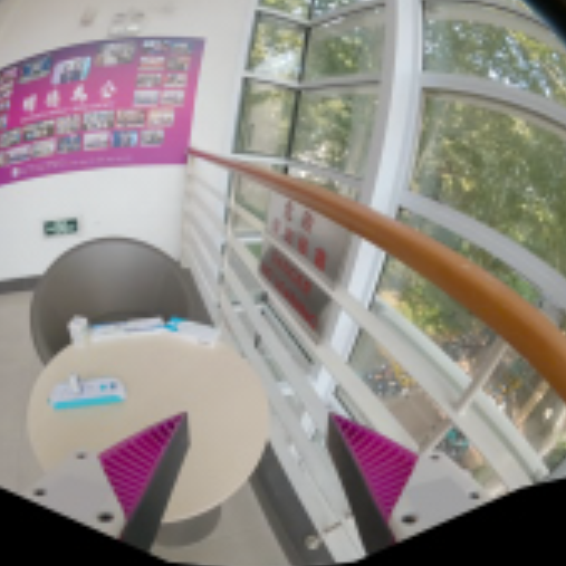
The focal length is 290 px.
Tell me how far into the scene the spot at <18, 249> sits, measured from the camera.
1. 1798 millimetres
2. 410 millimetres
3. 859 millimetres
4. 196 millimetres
1. 1798 millimetres
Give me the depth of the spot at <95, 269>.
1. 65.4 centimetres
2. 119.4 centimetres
2. 119.4 centimetres
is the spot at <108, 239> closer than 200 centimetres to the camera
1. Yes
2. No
1. Yes
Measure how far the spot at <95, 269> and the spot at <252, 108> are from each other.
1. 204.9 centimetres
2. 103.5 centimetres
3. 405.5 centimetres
1. 204.9 centimetres
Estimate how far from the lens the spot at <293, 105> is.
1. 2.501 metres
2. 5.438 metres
1. 2.501 metres
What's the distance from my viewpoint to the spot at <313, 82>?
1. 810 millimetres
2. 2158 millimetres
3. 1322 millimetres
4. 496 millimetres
2. 2158 millimetres
